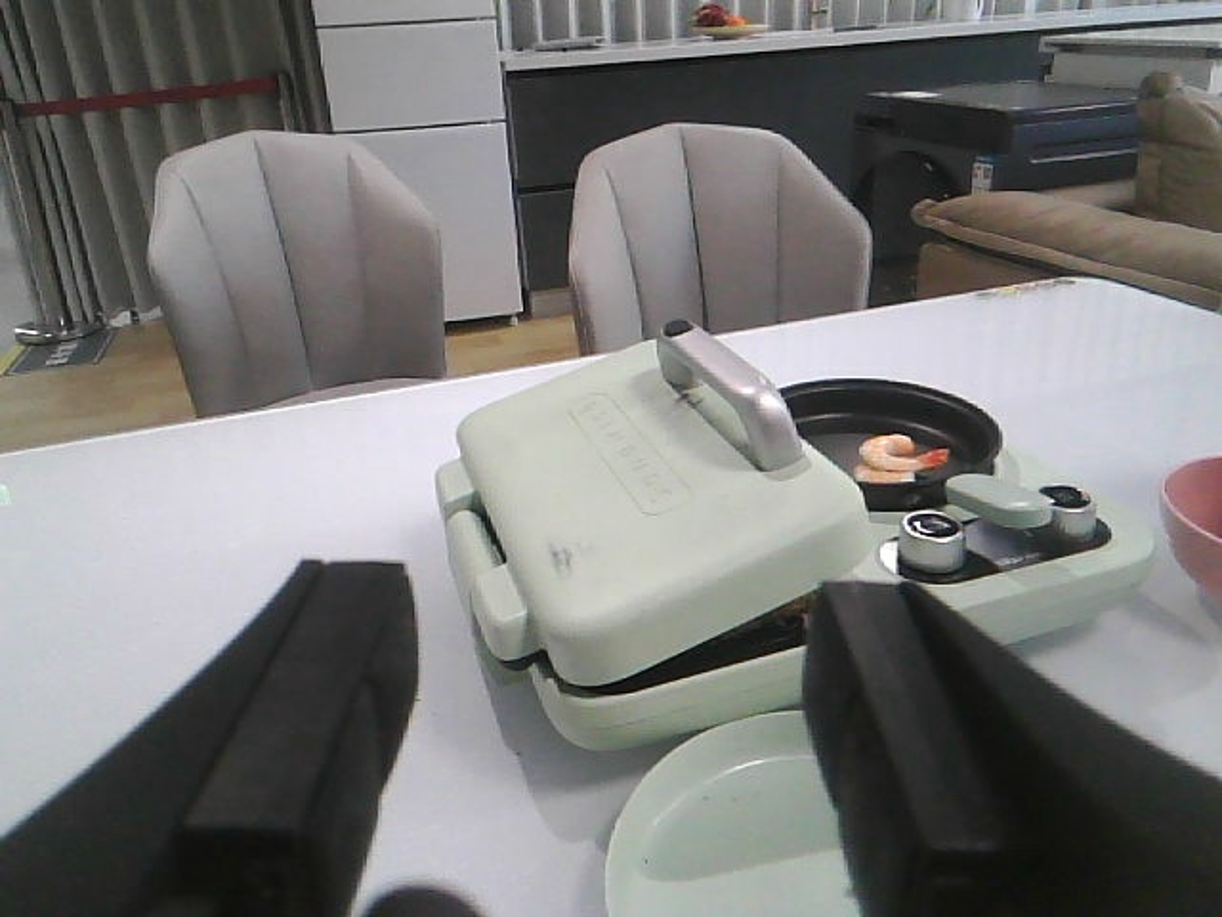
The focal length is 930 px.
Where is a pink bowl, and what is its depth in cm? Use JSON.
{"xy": [1194, 486], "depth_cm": 56.3}
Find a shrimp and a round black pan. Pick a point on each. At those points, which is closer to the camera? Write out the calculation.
Shrimp: at (888, 453), depth ≈ 59.5 cm
Round black pan: at (837, 411), depth ≈ 68.3 cm
Comparison: 59.5 < 68.3
Closer: shrimp
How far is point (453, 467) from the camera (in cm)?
57.4
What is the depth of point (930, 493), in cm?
55.2
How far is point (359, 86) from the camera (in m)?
3.105
